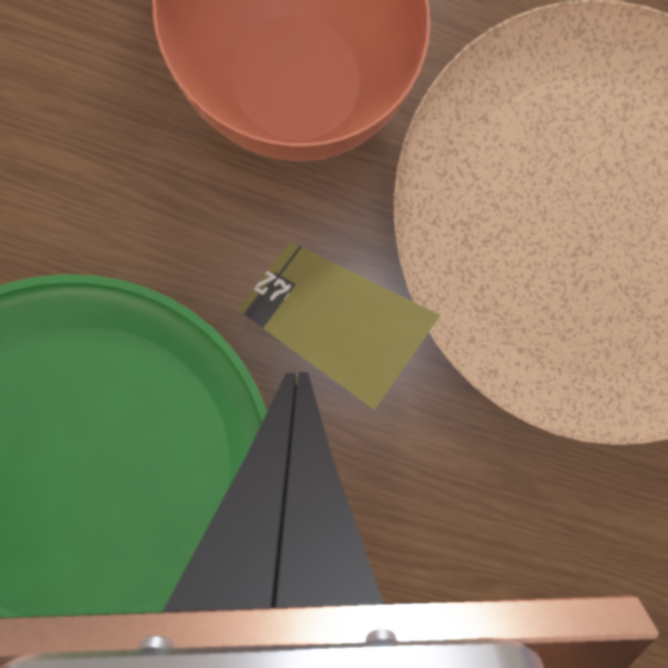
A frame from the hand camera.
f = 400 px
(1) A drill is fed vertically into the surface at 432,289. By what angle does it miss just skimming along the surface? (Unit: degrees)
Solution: ~69°
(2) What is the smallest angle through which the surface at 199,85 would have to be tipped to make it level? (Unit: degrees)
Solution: ~52°
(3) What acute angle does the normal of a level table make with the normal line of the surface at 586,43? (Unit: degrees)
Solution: ~20°
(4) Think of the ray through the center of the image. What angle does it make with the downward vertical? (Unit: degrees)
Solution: ~5°
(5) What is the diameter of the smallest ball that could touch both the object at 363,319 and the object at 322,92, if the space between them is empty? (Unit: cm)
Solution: ~4 cm
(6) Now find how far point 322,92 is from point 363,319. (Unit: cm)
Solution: ~13 cm
